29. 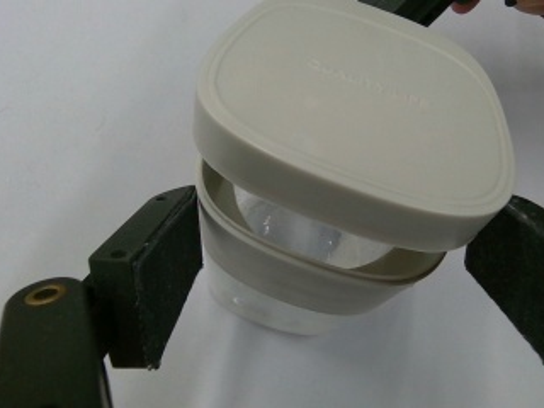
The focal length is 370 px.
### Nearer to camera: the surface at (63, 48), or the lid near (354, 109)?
The lid near (354, 109)

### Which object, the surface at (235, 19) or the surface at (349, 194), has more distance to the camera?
The surface at (235, 19)

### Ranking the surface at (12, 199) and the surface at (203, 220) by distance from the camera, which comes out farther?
The surface at (12, 199)

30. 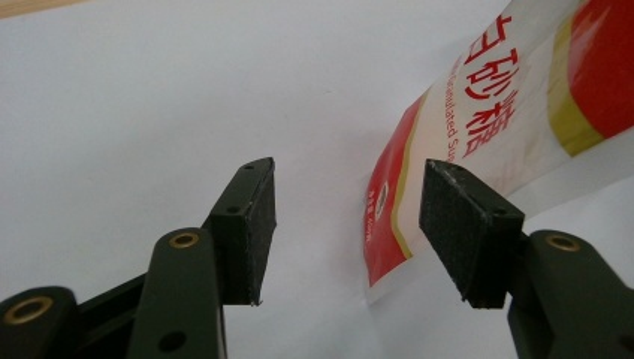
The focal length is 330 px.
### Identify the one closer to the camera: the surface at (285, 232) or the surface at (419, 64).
The surface at (285, 232)

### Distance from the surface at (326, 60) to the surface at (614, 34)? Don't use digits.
Twenty-two centimetres

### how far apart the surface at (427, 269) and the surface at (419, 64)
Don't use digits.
Nineteen centimetres

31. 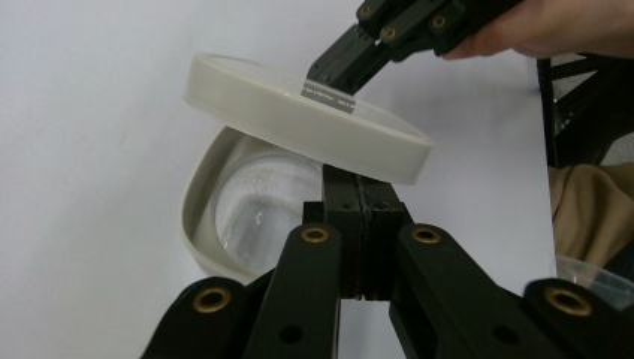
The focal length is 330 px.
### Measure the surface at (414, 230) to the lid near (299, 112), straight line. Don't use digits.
Four centimetres

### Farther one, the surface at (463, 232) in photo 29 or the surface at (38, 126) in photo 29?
The surface at (38, 126) in photo 29

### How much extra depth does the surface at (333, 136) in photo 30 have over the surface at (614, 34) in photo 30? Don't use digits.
Sixteen centimetres

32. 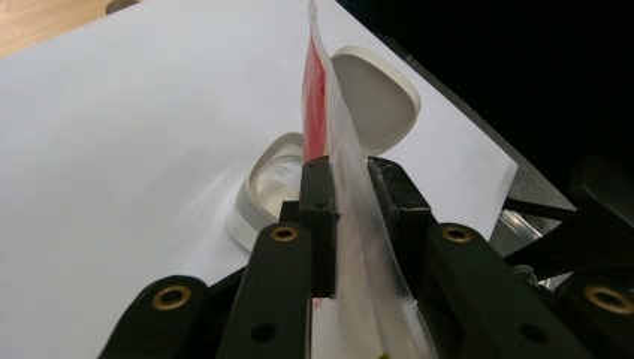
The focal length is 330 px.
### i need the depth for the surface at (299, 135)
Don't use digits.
Twenty-five centimetres

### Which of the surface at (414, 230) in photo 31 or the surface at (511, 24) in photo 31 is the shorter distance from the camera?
The surface at (414, 230) in photo 31

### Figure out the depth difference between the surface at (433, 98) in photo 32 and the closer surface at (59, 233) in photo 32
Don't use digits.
Twenty-two centimetres

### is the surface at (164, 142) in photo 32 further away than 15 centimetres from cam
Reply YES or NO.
YES

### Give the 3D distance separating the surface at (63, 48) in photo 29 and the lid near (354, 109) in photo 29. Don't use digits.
Twenty-four centimetres

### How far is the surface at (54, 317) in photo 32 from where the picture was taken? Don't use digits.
Twenty-three centimetres

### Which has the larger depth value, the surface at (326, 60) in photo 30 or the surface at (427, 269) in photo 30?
The surface at (326, 60) in photo 30

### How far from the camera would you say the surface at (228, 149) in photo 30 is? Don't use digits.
Twenty-one centimetres

